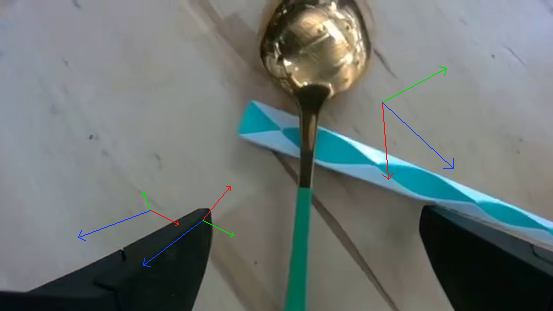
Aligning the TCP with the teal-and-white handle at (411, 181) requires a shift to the right.
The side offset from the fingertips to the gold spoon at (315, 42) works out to 3 millimeters to the left.
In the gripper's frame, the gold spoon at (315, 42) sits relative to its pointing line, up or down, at 60 millimeters up.
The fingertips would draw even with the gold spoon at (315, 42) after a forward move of 19 millimeters.
